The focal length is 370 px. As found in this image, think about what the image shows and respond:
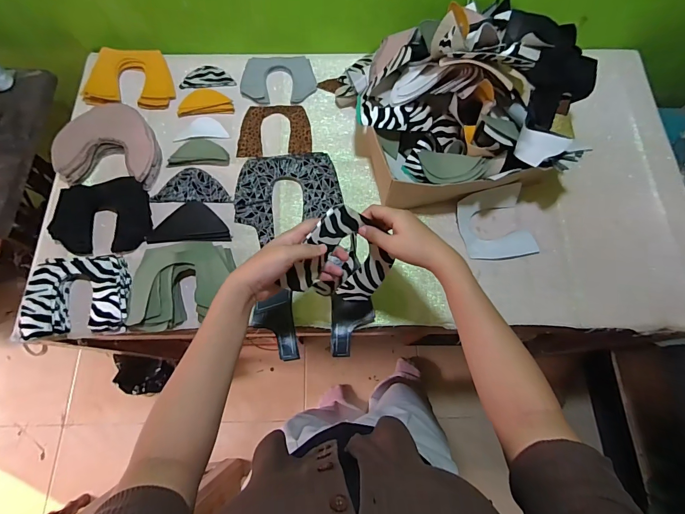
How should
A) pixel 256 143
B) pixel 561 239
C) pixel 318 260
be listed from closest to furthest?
1. pixel 318 260
2. pixel 561 239
3. pixel 256 143

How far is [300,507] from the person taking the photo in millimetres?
251

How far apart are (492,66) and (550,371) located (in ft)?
3.370

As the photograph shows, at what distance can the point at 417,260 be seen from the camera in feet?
1.428

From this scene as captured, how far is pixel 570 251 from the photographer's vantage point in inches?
25.78

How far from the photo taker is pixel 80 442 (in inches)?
48.80

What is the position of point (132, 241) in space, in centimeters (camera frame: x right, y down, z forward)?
(-37.6, -2.8, 65.7)

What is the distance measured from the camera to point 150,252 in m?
0.616

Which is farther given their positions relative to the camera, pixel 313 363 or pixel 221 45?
pixel 313 363

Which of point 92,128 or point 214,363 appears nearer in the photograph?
point 214,363

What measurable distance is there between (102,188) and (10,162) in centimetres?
23.9

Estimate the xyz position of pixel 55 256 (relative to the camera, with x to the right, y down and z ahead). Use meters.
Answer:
(-0.488, -0.001, 0.623)

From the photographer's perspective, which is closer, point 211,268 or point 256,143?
point 211,268

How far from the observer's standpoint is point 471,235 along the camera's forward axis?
66.9 cm

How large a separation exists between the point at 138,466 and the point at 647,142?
0.962m

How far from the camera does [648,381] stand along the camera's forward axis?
94.8cm

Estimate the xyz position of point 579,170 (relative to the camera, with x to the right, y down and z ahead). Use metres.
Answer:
(0.449, -0.163, 0.697)

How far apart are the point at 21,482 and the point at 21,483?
33mm

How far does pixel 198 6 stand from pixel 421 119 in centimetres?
49.4

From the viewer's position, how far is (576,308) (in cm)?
63.0

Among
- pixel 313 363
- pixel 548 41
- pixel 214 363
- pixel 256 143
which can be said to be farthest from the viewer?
pixel 313 363

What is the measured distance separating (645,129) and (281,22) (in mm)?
763

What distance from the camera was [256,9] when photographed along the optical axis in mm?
732
